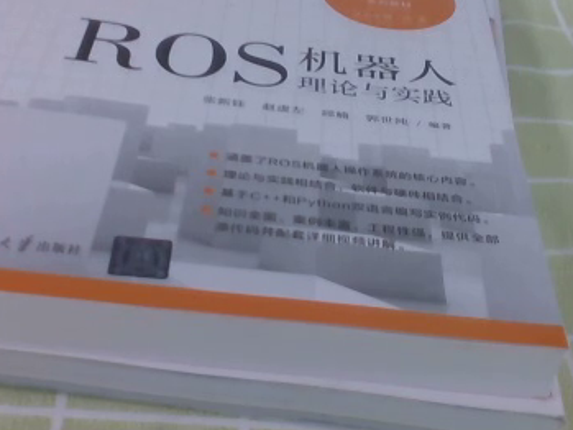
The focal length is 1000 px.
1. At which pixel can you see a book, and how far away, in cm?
(214,156), 30.5 centimetres
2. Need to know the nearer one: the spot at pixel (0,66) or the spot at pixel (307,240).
the spot at pixel (307,240)
